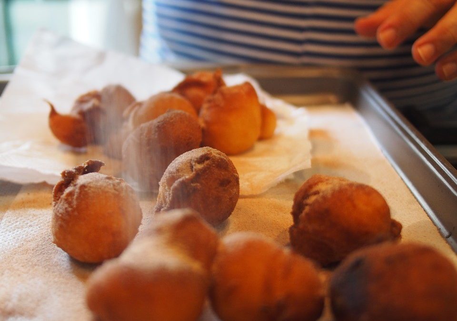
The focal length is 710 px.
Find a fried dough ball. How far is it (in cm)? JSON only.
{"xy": [338, 218], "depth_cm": 32.5}
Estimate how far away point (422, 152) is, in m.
0.434
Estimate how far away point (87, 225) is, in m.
0.333
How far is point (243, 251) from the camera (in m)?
0.285
